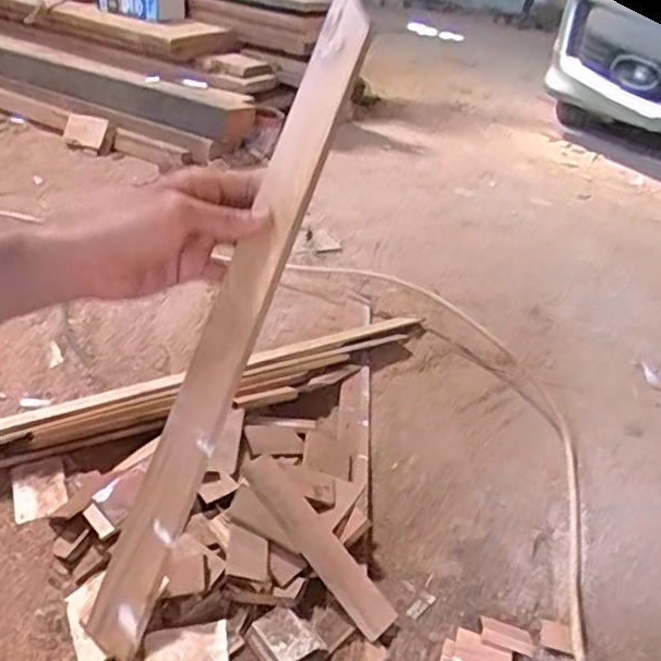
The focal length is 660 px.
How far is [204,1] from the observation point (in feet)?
6.240

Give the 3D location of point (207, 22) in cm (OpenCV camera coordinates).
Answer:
(-35.9, -90.0, 192.2)

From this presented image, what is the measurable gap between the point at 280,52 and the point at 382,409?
1.286m

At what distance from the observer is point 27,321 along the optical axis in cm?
93.8

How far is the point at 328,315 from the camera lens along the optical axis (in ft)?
3.411

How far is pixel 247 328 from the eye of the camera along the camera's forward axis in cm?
42.8

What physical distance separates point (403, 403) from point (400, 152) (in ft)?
4.282

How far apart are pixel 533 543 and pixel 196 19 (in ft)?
5.685

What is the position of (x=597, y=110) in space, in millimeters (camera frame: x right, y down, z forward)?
(876, -722, 2190)

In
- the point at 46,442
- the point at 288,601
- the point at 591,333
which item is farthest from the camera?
the point at 591,333

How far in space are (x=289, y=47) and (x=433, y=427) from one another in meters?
1.327

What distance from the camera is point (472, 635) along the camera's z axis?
590mm

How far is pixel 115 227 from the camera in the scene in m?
0.399

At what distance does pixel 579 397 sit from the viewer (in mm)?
844

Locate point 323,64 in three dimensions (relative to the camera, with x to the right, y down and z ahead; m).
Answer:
(-0.005, -0.188, 0.468)

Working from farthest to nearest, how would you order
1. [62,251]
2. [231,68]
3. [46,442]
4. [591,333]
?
[231,68] > [591,333] > [46,442] > [62,251]

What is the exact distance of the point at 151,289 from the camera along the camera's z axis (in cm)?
44.6

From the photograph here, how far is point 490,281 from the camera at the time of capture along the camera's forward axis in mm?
1180

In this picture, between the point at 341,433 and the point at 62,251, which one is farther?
the point at 341,433

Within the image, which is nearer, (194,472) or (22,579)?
(194,472)

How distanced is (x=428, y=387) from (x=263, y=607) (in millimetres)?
380

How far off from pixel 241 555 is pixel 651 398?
0.596 meters

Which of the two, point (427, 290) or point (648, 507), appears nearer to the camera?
point (648, 507)
